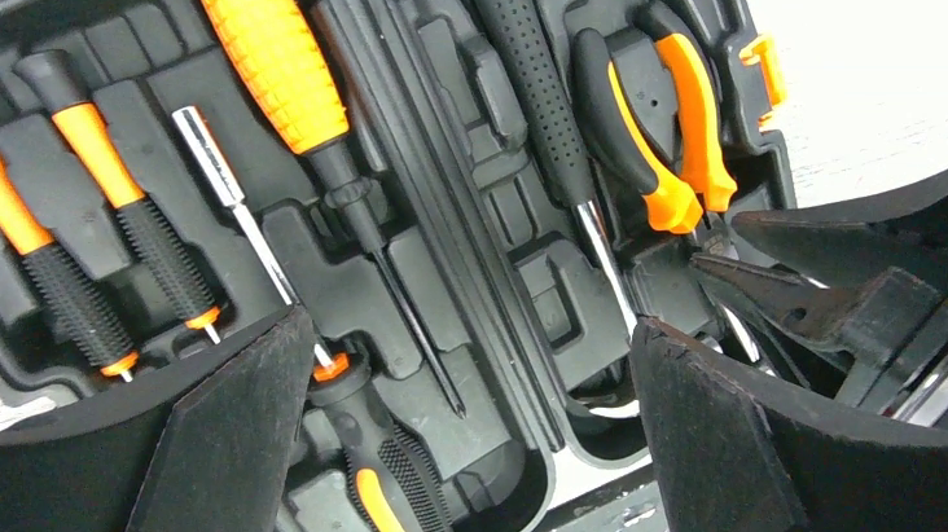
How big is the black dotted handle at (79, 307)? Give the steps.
Actual size ~ 4.2 cm
Opposite edges: (35, 251), (121, 360)
Size in pixels = sqrt((121 - 35)**2 + (360 - 251)**2) = 139 px
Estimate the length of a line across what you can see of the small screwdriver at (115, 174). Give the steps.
Actual size ~ 9.6 cm
Opposite edges: (35, 53), (214, 322)
Size in pixels = sqrt((214 - 35)**2 + (322 - 53)**2) = 323 px
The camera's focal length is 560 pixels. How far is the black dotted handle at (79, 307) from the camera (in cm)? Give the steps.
Distance = focal length * actual size / size in pixels = 560 * 4.2 / 139 = 16.9 cm
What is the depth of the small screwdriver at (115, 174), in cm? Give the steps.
Distance = focal length * actual size / size in pixels = 560 * 9.6 / 323 = 16.6 cm
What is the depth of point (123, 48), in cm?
17.7
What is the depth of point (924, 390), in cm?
11.9
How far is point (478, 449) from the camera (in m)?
0.243
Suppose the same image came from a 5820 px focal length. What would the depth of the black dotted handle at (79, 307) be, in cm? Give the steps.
Distance = focal length * actual size / size in pixels = 5820 * 4.2 / 139 = 175.9 cm
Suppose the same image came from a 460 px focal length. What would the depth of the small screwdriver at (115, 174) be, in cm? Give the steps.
Distance = focal length * actual size / size in pixels = 460 * 9.6 / 323 = 13.7 cm
